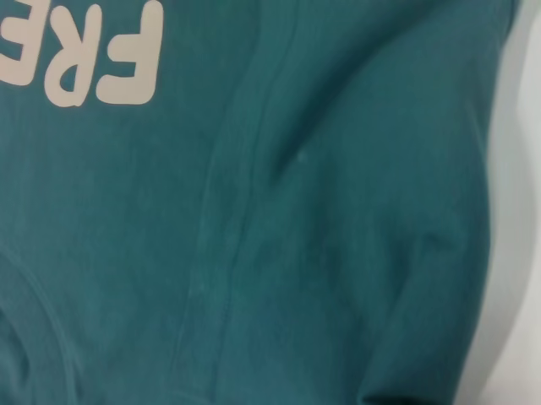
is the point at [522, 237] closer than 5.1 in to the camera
Nope.
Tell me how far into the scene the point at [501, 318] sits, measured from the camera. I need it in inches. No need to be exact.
Close to 7 in.
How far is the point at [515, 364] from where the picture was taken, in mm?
That's 171 mm.
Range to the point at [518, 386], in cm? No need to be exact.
Maybe 17 cm.
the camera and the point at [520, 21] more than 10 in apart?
Nope.
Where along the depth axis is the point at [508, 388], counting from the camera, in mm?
Depth: 172 mm.
